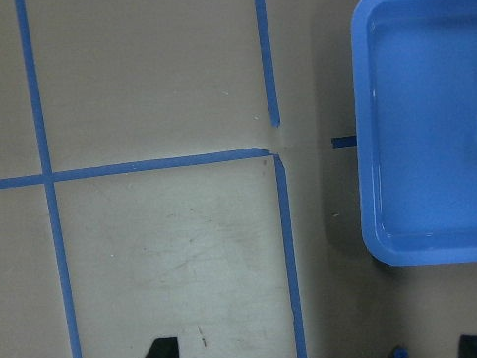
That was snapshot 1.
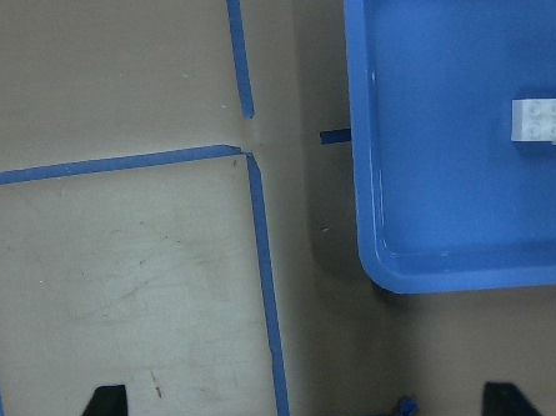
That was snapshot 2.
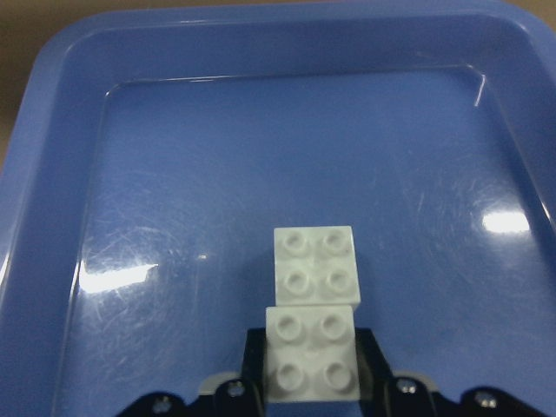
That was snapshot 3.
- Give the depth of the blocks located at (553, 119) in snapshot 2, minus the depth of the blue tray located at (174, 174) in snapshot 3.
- 23.9 centimeters
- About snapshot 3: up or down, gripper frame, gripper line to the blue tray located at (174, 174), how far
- 7.2 centimeters up
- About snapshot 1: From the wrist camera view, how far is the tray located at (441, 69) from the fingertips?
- 36.7 centimeters
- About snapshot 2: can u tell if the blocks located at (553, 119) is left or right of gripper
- right
